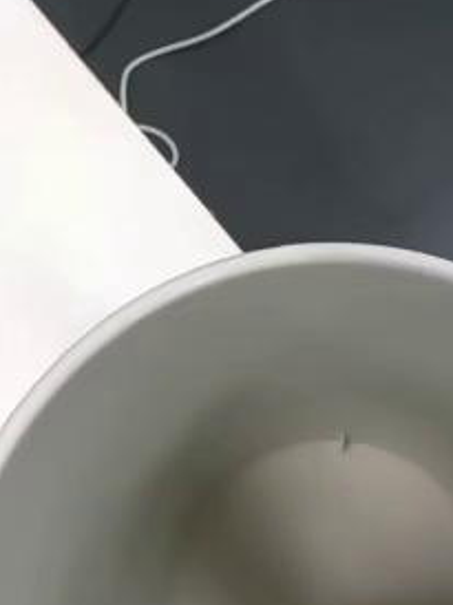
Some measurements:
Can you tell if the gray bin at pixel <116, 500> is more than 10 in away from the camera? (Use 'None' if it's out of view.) Yes.
